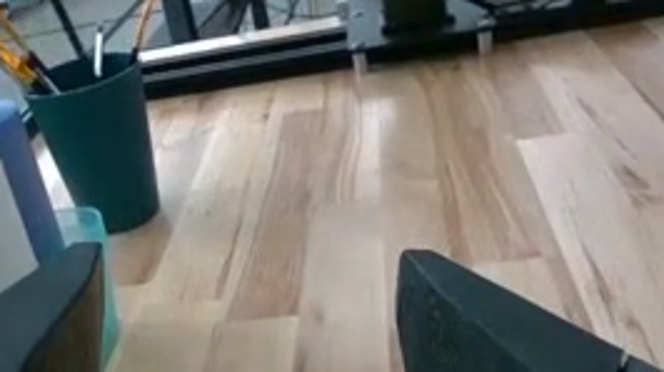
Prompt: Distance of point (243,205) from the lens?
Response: 475 mm.

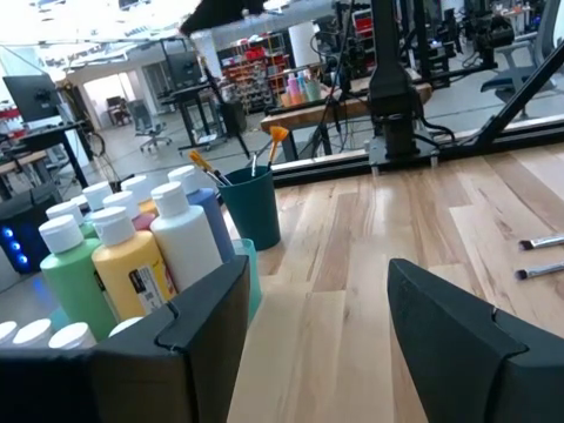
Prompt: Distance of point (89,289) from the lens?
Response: 292 mm.

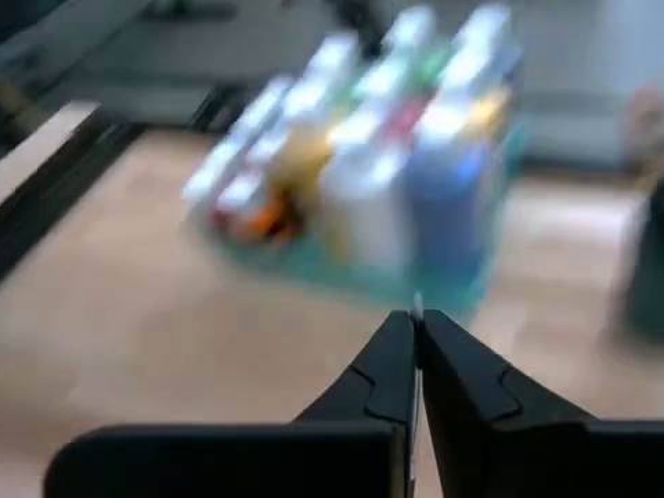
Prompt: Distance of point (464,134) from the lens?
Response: 246 mm.

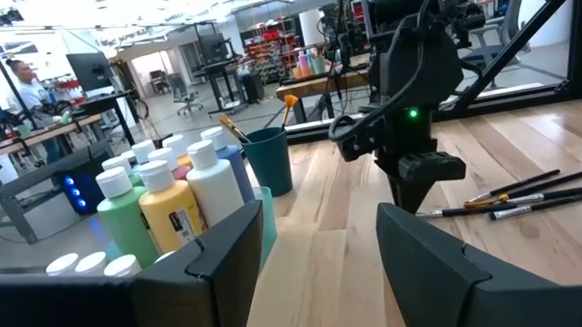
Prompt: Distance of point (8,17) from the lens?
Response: 3349 mm.

